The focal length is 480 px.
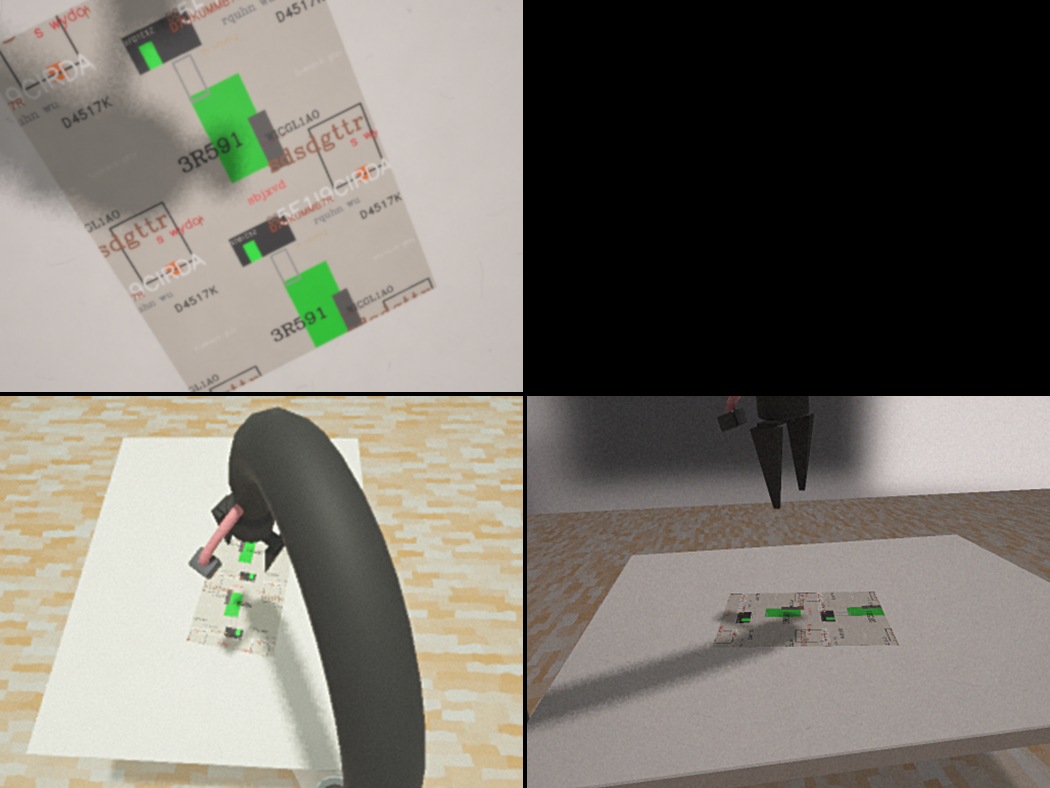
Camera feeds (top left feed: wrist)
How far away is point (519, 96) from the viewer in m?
0.350

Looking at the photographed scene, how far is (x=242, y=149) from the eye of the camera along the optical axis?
0.325 metres

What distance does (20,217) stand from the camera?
312 millimetres

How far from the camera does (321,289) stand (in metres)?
0.367

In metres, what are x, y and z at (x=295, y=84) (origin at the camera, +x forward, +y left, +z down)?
(0.318, -0.023, -0.075)

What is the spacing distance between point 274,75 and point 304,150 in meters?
0.056

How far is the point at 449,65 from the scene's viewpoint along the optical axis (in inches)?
13.14

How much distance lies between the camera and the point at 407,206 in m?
0.360

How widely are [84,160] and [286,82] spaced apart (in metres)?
0.143

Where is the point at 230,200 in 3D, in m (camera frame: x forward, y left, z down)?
(0.334, 0.022, 0.003)

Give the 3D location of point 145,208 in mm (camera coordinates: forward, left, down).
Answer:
(325, 79, 8)

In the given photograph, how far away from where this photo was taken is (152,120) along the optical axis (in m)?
0.308

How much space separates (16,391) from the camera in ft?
1.141

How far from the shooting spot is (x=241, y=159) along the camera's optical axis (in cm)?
32.7
